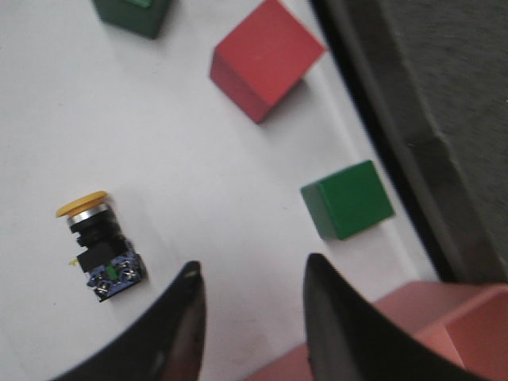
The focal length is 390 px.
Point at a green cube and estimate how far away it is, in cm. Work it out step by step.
Location: (348, 202)
Opposite edges: (312, 218), (383, 186)
Span in pixels = sqrt((383 - 312)^2 + (218 - 186)^2) = 78 px
True span ≈ 6.2 cm
Distance from the camera = focal length * true span / span in pixels = 390 * 6.2 / 78 = 31.0 cm
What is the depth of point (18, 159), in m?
0.300
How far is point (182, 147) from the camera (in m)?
0.322
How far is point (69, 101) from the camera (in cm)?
30.9
